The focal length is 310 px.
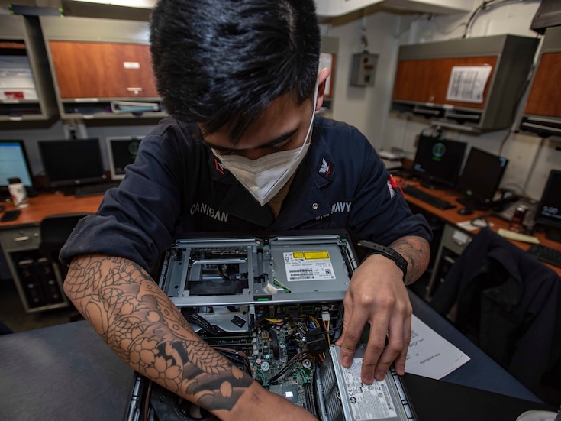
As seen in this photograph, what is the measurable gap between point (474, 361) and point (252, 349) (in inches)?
29.4

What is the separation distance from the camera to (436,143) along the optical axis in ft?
10.5

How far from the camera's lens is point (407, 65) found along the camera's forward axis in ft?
10.2

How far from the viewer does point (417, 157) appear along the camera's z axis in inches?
134

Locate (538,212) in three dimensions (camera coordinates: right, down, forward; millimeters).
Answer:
(1904, 16, 2384)

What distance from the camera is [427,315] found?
1.17m

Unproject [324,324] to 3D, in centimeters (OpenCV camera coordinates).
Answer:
(10, 27, 75)

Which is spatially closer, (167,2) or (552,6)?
(167,2)

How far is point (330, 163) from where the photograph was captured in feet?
3.74

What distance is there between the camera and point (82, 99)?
2.36 meters

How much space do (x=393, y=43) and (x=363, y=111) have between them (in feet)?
2.61

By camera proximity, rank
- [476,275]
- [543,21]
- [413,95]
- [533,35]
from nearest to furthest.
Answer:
[476,275] < [543,21] < [533,35] < [413,95]

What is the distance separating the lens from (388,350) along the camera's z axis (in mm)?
638

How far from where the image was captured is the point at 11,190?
2473mm

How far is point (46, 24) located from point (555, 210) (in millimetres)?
3849

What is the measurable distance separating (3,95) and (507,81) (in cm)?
378

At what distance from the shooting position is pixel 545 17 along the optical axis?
6.80 ft

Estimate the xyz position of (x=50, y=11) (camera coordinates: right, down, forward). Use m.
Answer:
(-1.62, -1.40, 2.16)

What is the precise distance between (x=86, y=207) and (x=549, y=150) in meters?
3.74

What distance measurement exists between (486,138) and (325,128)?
2.48m

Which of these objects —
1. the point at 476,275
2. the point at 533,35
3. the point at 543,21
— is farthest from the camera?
the point at 533,35

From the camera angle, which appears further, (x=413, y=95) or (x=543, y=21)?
(x=413, y=95)
